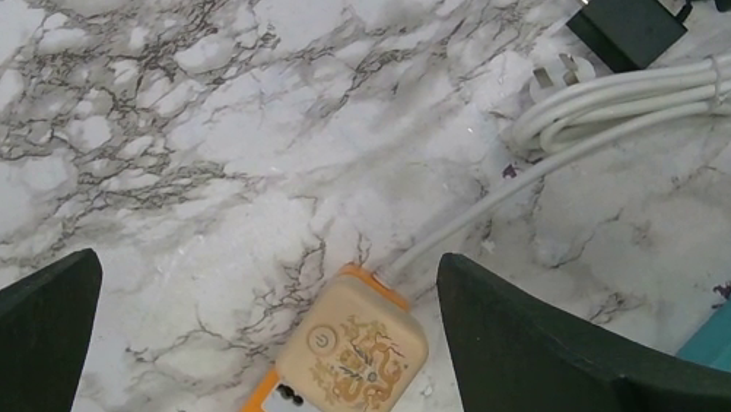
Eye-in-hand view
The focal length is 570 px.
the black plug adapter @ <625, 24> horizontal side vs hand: right
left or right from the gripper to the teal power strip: right
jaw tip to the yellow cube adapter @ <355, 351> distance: 13.2 centimetres
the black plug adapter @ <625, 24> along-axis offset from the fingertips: 18.9 centimetres
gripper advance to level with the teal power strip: 5.0 centimetres
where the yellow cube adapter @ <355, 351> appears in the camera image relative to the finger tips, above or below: below
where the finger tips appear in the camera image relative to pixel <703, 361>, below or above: above
